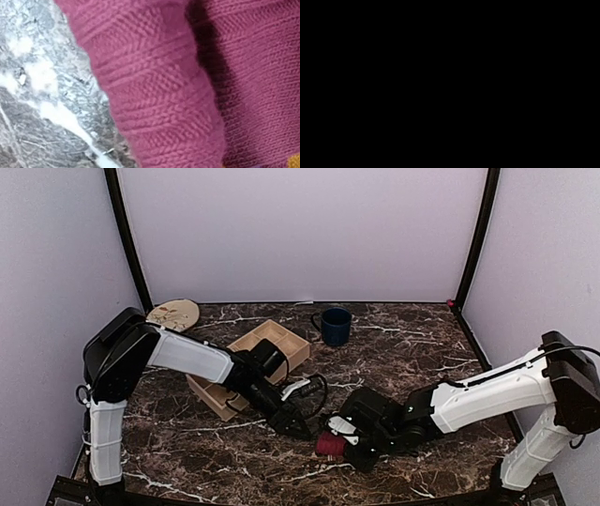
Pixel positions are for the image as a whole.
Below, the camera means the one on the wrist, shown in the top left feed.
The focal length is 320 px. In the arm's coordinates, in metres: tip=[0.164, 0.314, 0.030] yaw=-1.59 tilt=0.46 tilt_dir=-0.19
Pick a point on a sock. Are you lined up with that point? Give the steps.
Sock: at (286, 37)
Where the gripper would land: (174, 135)
Error right in the picture ≈ 0.030 m
Error up in the picture ≈ 0.035 m
Picture right, in the arm's axes = (cos(yaw), sin(yaw)) = (cos(-1.59), sin(-1.59)) = (-0.019, -1.000)
Picture up, in the arm's axes = (-sin(yaw), cos(yaw)) = (1.000, -0.019)
Move = error right · picture right + error up · picture up = 0.030 · (-0.019, -1.000) + 0.035 · (1.000, -0.019) = (0.034, -0.031) m
Goal = tip + move = (0.164, 0.314) + (0.034, -0.031) = (0.198, 0.283) m
Distance to move = √(0.034² + (-0.031)²) = 0.046 m
Lined up (within 0.02 m)? 0.046 ≥ 0.02, so no
